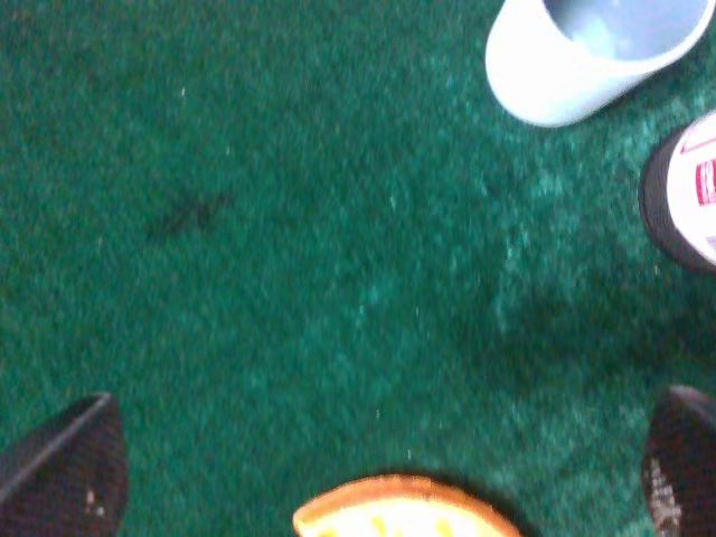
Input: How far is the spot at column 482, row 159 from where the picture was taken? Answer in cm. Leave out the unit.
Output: 35.5
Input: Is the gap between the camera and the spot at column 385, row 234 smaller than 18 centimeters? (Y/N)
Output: N
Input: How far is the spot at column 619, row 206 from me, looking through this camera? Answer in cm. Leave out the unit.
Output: 35.7
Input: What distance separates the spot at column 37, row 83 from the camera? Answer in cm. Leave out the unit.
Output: 35.0
